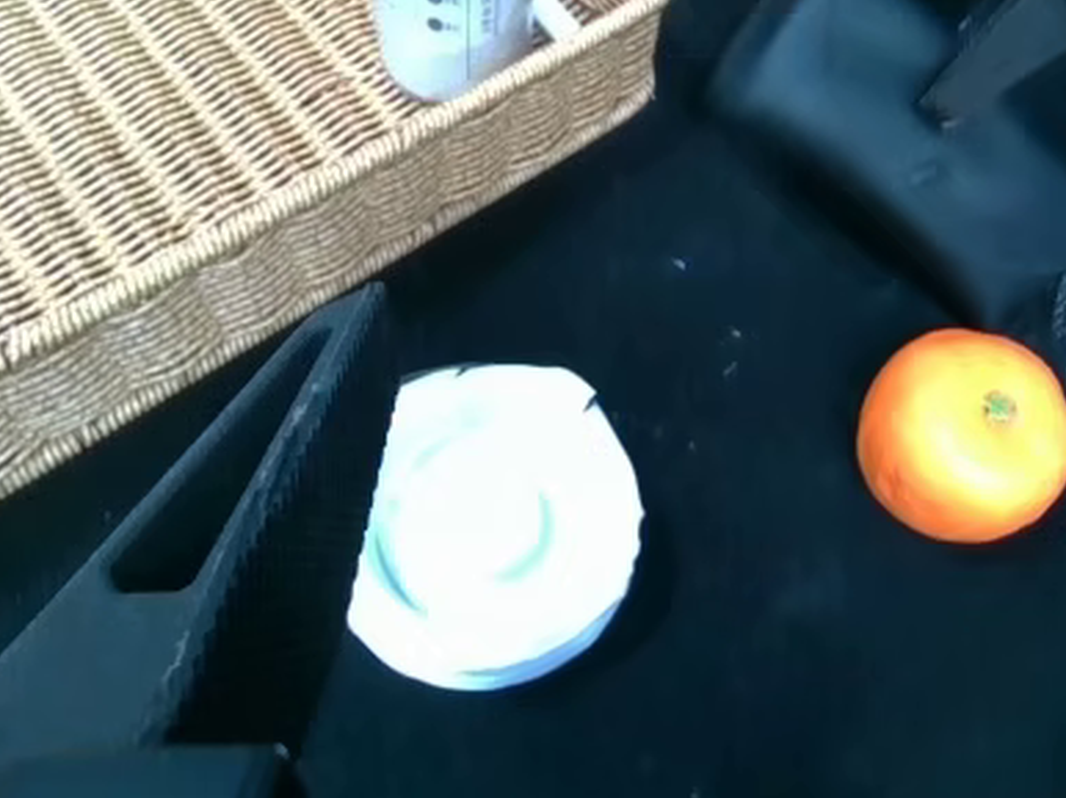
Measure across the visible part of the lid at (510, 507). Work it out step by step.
Actual size ~ 10.2 cm
Endpoints: (468, 689), (542, 369)
Size in pixels = sqrt((542 - 468)**2 + (689 - 369)**2) = 328 px
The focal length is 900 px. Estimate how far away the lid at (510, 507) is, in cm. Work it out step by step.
Depth = focal length * actual size / size in pixels = 900 * 10.2 / 328 = 28.0 cm
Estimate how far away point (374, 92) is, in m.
0.37
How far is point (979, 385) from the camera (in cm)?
30.3
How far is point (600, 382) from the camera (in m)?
0.34
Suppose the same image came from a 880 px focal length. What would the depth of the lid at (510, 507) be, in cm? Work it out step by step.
Depth = focal length * actual size / size in pixels = 880 * 10.2 / 328 = 27.4 cm
